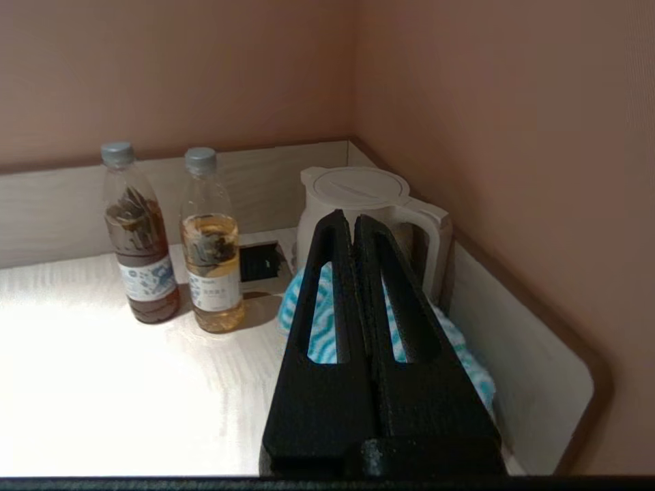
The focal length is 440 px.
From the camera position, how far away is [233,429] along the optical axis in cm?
44.6

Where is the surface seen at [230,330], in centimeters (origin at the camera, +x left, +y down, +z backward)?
(12.7, 11.1, -57.1)

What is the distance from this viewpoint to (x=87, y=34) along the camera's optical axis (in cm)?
56.5

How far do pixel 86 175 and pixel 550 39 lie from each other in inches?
23.98

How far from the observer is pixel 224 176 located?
711mm

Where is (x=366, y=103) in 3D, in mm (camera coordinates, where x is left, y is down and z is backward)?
(-58, -218, -676)

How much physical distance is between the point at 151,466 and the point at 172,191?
1.370 ft

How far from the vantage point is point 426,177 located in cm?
53.8

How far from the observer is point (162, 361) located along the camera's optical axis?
0.523m

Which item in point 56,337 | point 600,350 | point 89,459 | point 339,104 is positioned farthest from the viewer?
point 339,104

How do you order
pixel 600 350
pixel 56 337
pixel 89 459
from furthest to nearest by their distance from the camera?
pixel 56 337
pixel 89 459
pixel 600 350

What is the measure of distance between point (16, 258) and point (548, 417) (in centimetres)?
74.7

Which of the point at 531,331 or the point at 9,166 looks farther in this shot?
the point at 9,166

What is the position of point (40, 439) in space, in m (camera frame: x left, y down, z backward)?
(0.290, 0.196, -0.432)

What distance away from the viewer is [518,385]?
1.321ft

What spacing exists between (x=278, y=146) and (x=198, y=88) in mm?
152

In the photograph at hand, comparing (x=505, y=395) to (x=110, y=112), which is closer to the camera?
(x=505, y=395)

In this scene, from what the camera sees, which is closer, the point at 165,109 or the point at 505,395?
the point at 505,395

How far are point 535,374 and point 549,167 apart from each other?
0.175 m

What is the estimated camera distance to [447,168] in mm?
491

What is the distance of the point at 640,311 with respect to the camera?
30.0 cm

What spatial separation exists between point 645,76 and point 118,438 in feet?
1.746

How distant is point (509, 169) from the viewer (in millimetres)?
400
